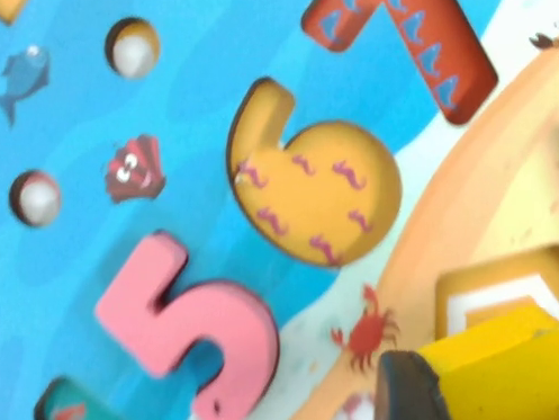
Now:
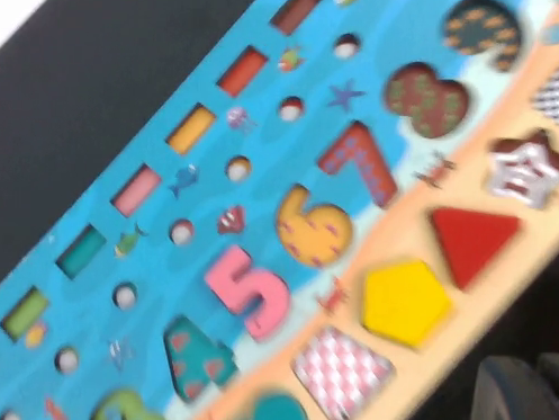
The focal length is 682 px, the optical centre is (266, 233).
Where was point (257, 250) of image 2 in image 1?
[196, 233]
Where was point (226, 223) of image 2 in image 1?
[124, 175]
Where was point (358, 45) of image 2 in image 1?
out of view
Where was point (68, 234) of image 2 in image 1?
out of view
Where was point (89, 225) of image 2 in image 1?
out of view
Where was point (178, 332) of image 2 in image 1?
[63, 403]
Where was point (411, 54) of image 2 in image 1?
out of view
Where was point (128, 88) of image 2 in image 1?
out of view
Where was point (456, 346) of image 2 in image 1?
out of view
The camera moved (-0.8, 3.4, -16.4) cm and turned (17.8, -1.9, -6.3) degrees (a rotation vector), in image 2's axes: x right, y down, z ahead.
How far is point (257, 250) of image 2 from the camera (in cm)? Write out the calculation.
In image 1: (196, 233)
Lens distortion: small
Corrected for the turn = (196, 233) rotated by (-17.8, 1.9, 6.3) degrees = (204, 444)
Disparity in y = 444 - 250 = 194 px
Pixels from centre = 444 - 233 = 211 px
Depth = (focal length · move down - pixels from centre · move ahead) / disparity = (682 · 3.4 - 211 · (-16.4)) / 194 = (2318.8 - (-3460.4)) / 194 = 5779.2 / 194 = 29.8 cm
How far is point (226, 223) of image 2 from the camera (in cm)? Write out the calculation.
In image 1: (124, 175)
Lens distortion: small
Corrected for the turn = (124, 175) rotated by (-17.8, 1.9, 6.3) degrees = (141, 375)
Disparity in y = 375 - 223 = 152 px
Pixels from centre = 375 - 233 = 142 px
Depth = (focal length · move down - pixels from centre · move ahead) / disparity = (682 · 3.4 - 142 · (-16.4)) / 152 = (2318.8 - (-2328.8)) / 152 = 4647.6 / 152 = 30.6 cm
